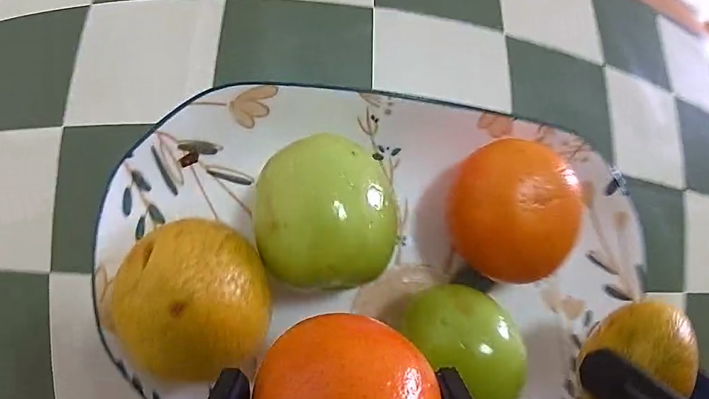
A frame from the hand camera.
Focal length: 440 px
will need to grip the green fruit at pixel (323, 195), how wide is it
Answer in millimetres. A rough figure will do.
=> ~52 millimeters
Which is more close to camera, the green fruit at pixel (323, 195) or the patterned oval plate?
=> The green fruit
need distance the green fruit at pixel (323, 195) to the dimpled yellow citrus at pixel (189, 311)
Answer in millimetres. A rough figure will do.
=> ~59 millimeters
